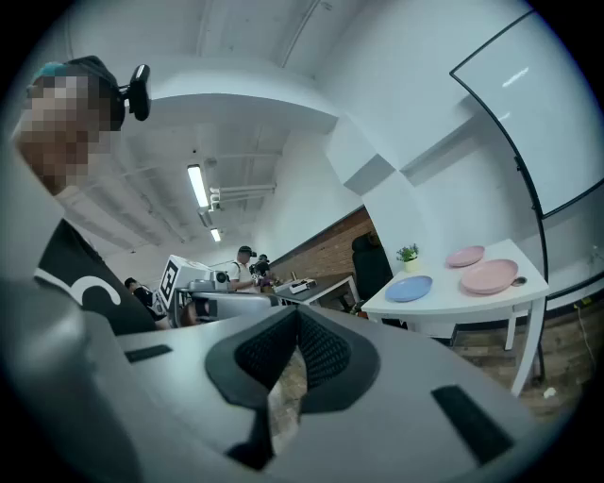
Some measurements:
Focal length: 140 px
- Where in the image do you see the blue plate, and how far from the camera (in metres)? If something is missing from the image, reply NOT_FOUND.
- column 409, row 288, 0.7m
- Quick one: depth of the spot at column 267, row 234? A rough figure will do.
- 4.0m
